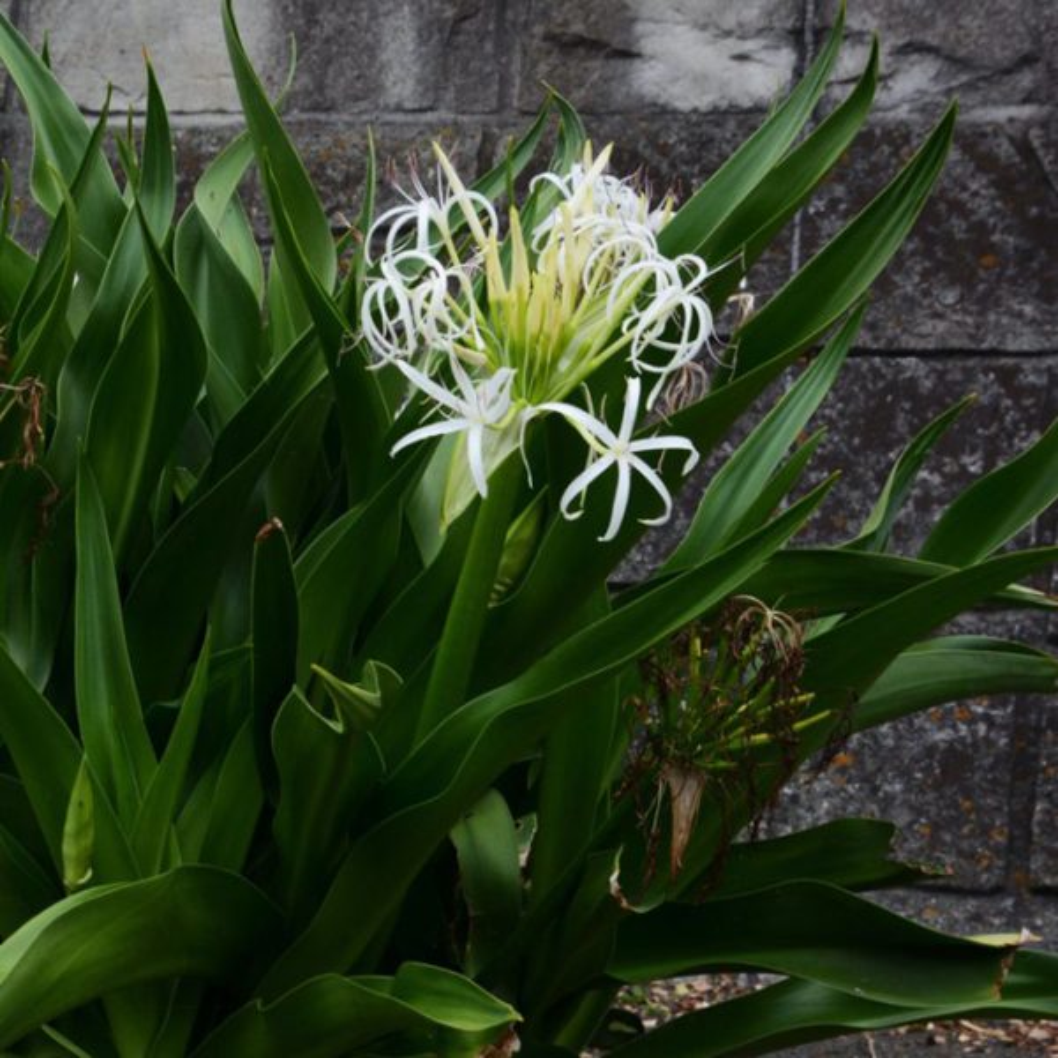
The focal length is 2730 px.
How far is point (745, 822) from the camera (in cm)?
287.1
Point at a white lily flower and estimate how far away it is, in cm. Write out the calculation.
Position in the image: (618, 459)
Edge pixels: (570, 404), (658, 524)
Size in the image = sqrt((658 - 570)**2 + (524 - 404)**2) = 149 px
Physical size ~ 13.5 cm
Depth = focal length * physical size / size in the image = 2730 * 13.5 / 149 = 247.3 cm
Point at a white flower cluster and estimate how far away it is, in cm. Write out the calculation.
Position in the image: (535, 318)
Edge pixels: (369, 233), (697, 455)
Size in the image = sqrt((697 - 369)**2 + (455 - 233)**2) = 396 px
Physical size ~ 37.6 cm
Depth = focal length * physical size / size in the image = 2730 * 37.6 / 396 = 259.2 cm
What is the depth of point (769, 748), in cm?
284.3
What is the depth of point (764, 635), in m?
2.771
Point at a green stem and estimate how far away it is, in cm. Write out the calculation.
Position in the image: (469, 602)
Edge pixels: (417, 739), (512, 457)
Size in the image = sqrt((512 - 417)**2 + (739 - 457)**2) = 298 px
Physical size ~ 28.7 cm
Depth = focal length * physical size / size in the image = 2730 * 28.7 / 298 = 262.9 cm
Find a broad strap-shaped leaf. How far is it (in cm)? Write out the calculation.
Position in the image: (501, 745)
Edge pixels: (268, 977), (824, 485)
Size in the image = sqrt((824 - 268)**2 + (977 - 485)**2) = 742 px
Physical size ~ 71.0 cm
Depth = focal length * physical size / size in the image = 2730 * 71.0 / 742 = 261.2 cm
